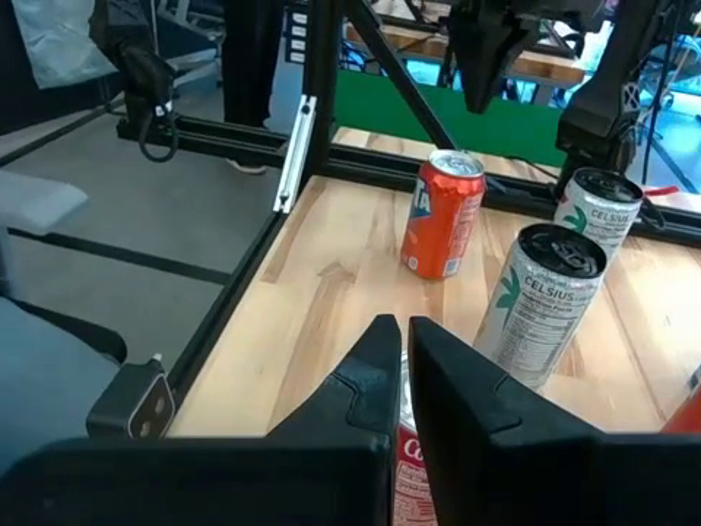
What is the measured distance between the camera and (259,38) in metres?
2.185

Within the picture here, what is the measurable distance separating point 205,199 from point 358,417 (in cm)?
225.5

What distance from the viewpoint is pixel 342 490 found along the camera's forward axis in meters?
0.036

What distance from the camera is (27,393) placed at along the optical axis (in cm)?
42.4

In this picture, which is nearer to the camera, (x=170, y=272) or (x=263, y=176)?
(x=170, y=272)

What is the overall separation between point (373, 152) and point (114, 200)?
5.772ft

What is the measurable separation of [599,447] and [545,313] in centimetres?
26.3

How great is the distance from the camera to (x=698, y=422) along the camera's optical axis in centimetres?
28.5

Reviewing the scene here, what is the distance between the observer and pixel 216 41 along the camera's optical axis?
10.497ft

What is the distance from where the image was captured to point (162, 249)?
1867 mm

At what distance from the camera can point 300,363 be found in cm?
39.1

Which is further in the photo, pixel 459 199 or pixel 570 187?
pixel 459 199

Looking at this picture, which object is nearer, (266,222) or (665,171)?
(266,222)

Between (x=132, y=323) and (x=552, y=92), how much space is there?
153.7cm

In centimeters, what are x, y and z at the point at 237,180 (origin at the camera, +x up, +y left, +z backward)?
(40.9, 55.8, -237.1)

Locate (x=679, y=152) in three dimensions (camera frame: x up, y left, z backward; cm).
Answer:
(82.6, -246.8, -343.4)

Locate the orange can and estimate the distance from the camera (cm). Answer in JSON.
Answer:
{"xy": [444, 212], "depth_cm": 44.4}

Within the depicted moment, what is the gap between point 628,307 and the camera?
50.0cm
